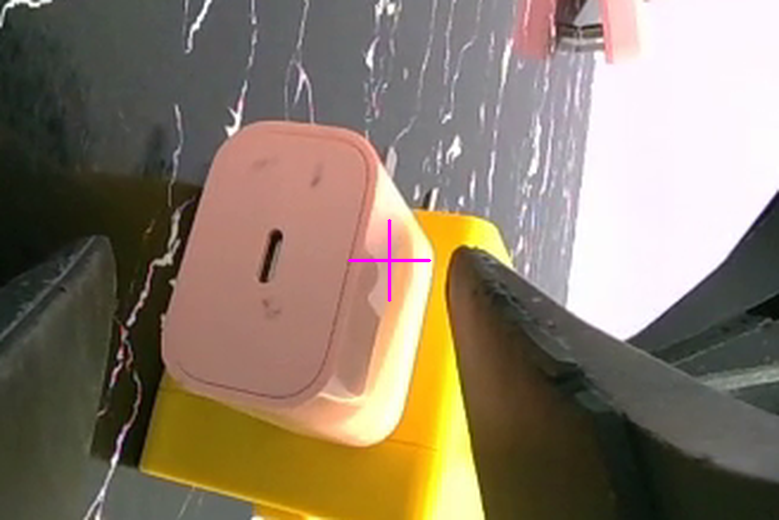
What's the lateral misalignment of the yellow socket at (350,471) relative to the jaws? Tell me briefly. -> Estimate: 1.2 cm to the right.
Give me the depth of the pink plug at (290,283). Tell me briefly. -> 13.2 cm from the camera.
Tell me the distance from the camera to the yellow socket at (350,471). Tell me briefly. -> 15.9 cm from the camera.
